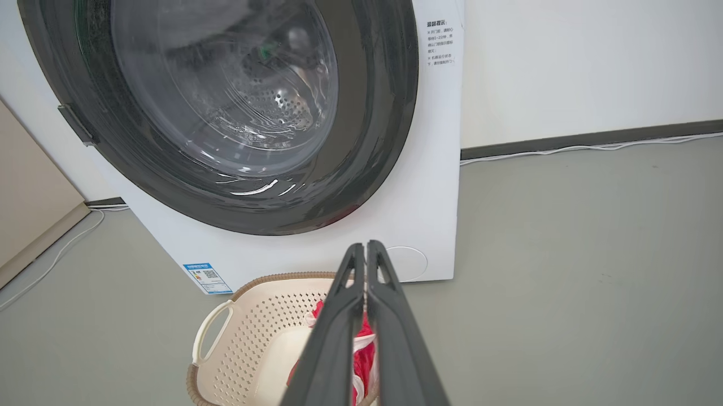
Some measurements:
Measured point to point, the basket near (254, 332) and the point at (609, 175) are 1060 mm apart.
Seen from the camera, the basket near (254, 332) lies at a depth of 556 mm.
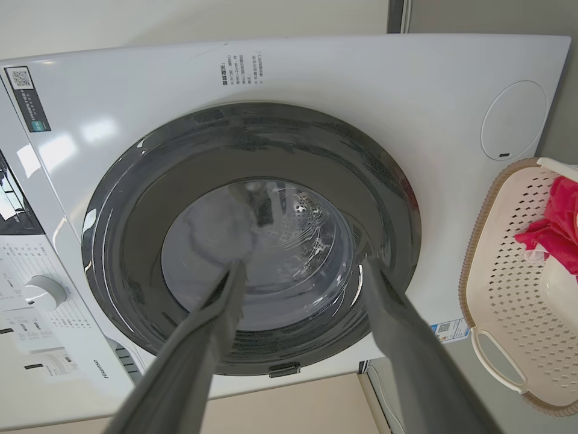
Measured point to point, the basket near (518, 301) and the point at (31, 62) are 771 mm apart.
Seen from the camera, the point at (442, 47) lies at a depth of 388 mm.
